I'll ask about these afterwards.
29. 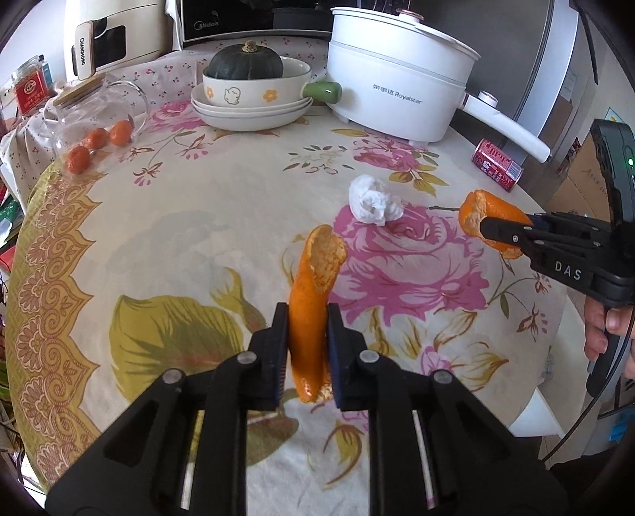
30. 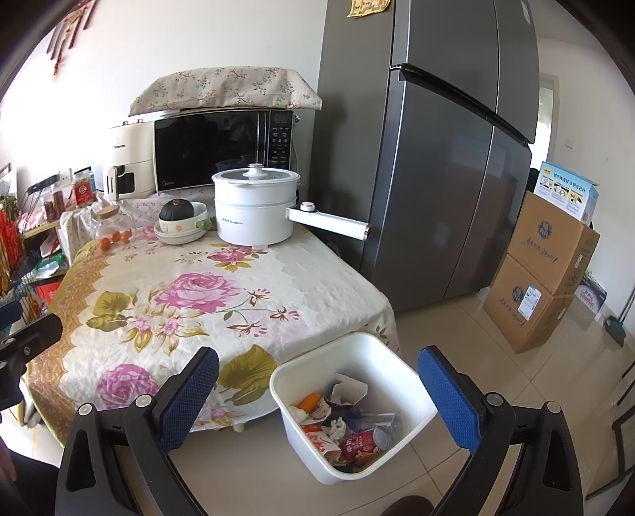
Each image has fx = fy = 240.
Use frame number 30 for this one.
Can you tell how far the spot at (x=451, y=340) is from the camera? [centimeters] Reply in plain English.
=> 80.6 centimetres, roughly.
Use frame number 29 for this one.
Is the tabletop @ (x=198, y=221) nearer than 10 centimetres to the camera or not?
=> No
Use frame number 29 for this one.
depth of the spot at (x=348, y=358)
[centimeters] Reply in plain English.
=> Approximately 7.5 centimetres.
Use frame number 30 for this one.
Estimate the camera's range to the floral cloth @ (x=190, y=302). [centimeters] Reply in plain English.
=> It's about 41.6 centimetres away.
